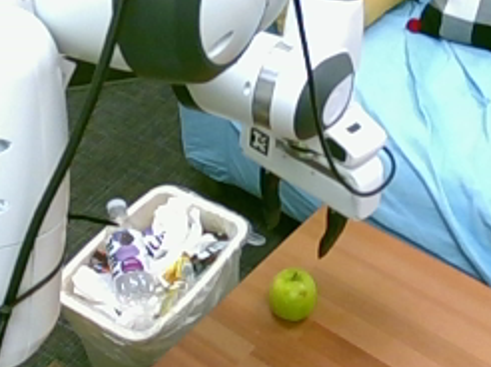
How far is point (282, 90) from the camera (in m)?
0.781
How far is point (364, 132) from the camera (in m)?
0.911
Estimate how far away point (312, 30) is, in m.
0.804
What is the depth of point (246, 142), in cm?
102.4
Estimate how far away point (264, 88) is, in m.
0.788
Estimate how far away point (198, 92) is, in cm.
82.2
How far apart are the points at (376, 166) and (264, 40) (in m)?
0.210
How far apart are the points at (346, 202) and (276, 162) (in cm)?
11.5
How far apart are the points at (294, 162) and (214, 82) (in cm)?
19.9
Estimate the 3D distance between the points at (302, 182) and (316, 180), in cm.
2.6
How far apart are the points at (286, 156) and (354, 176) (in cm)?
11.3
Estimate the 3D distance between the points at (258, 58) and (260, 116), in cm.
5.8
